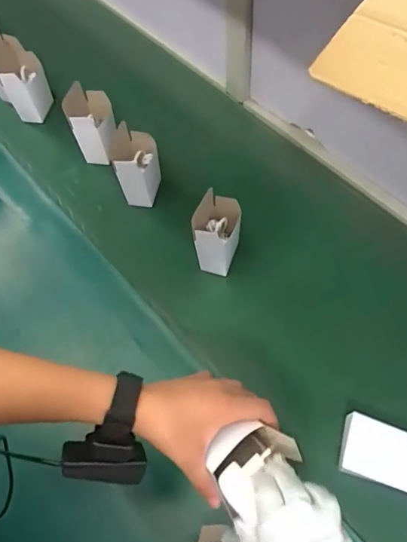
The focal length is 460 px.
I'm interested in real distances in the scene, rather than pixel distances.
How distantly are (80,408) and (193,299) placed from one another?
1.271ft

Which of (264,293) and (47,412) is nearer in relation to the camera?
(47,412)

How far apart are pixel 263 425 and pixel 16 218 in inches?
22.29

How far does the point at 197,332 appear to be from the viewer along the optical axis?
752 mm

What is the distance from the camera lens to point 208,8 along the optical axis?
1.46 m

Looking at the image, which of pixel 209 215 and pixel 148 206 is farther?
pixel 148 206

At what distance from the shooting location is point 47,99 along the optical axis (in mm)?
895

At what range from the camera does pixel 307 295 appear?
0.79 m

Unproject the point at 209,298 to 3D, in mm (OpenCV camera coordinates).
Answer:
(12, 43, 777)

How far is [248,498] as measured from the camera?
40.6cm

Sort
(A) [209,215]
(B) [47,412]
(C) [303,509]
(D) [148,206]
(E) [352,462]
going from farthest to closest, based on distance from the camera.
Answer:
1. (D) [148,206]
2. (A) [209,215]
3. (E) [352,462]
4. (B) [47,412]
5. (C) [303,509]

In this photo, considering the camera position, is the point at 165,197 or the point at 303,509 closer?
the point at 303,509

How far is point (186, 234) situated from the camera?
78.3 cm

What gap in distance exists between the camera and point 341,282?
0.78m

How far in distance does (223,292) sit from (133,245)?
0.570 feet

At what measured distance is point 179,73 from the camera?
3.070 feet

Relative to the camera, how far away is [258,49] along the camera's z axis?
77.5 centimetres

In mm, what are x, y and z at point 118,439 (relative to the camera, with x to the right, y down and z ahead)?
(-71, 142, 409)

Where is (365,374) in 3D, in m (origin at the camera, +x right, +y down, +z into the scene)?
(0.267, 0.166, 0.765)

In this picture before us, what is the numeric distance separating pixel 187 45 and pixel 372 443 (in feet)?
4.56

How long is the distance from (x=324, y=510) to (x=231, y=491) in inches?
3.44

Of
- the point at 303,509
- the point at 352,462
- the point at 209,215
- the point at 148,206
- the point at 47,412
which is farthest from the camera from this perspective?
the point at 148,206

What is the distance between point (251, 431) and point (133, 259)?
42.7 cm
